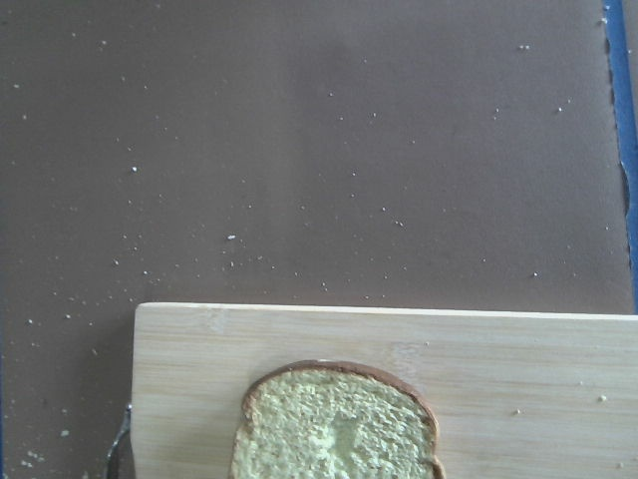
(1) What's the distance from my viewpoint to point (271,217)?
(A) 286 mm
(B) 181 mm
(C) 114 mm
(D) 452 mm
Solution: A
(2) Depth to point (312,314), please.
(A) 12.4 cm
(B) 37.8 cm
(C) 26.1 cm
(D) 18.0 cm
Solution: C
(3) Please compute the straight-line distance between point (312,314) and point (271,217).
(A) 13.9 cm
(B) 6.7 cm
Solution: B
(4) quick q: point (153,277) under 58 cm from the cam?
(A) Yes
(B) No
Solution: A
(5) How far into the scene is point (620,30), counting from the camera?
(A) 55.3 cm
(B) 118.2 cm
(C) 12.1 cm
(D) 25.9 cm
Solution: D
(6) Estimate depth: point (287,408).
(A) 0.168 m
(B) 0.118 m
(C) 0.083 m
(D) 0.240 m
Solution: D
